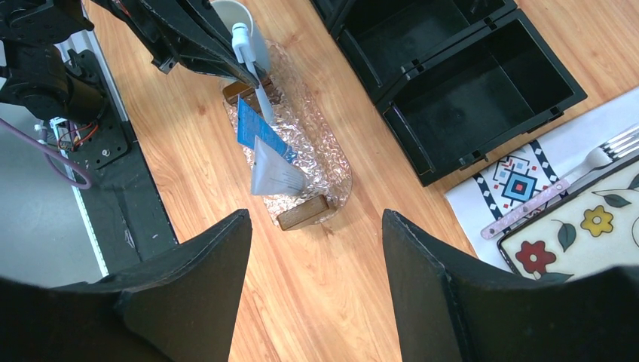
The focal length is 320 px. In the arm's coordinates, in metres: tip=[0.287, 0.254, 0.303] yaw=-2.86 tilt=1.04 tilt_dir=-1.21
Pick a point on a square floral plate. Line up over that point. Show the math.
Square floral plate: at (578, 240)
Where the gripper would land: (344, 227)
Error right in the picture ≈ 0.269 m
Error up in the picture ≈ -0.019 m
Picture right, in the arm's axes = (cos(yaw), sin(yaw)) = (cos(-2.86), sin(-2.86)) = (-0.961, -0.278)
Picture up, in the arm's axes = (-sin(yaw), cos(yaw)) = (0.278, -0.961)
Move = error right × picture right + error up × picture up = 0.269 × (-0.961, -0.278) + (-0.019) × (0.278, -0.961) = (-0.264, -0.057) m
Goal = tip + move = (0.287, 0.254) + (-0.264, -0.057) = (0.023, 0.197) m
Length of the move = √((-0.264)² + (-0.057)²) = 0.270 m
Lined up before the move (within 0.02 m)? 0.270 ≥ 0.02, so no
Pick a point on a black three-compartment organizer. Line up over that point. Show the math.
Black three-compartment organizer: at (466, 79)
Where the gripper would land: (344, 227)
Error right in the picture ≈ 0.166 m
Error up in the picture ≈ 0.190 m
Picture right, in the arm's axes = (cos(yaw), sin(yaw)) = (cos(-2.86), sin(-2.86)) = (-0.961, -0.278)
Picture up, in the arm's axes = (-sin(yaw), cos(yaw)) = (0.278, -0.961)
Move = error right × picture right + error up × picture up = 0.166 × (-0.961, -0.278) + 0.190 × (0.278, -0.961) = (-0.107, -0.229) m
Goal = tip + move = (0.287, 0.254) + (-0.107, -0.229) = (0.180, 0.025) m
Length of the move = √((-0.107)² + (-0.229)²) = 0.253 m
Lined up before the move (within 0.02 m)? 0.253 ≥ 0.02, so no
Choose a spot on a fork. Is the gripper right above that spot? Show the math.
Fork: at (619, 146)
Where the gripper would land: (344, 227)
Error right in the picture ≈ 0.325 m
Error up in the picture ≈ 0.089 m
Picture right, in the arm's axes = (cos(yaw), sin(yaw)) = (cos(-2.86), sin(-2.86)) = (-0.961, -0.278)
Picture up, in the arm's axes = (-sin(yaw), cos(yaw)) = (0.278, -0.961)
Move = error right × picture right + error up × picture up = 0.325 × (-0.961, -0.278) + 0.089 × (0.278, -0.961) = (-0.288, -0.176) m
Goal = tip + move = (0.287, 0.254) + (-0.288, -0.176) = (-0.001, 0.078) m
Length of the move = √((-0.288)² + (-0.176)²) = 0.338 m
Lined up (within 0.02 m)? 0.338 ≥ 0.02, so no
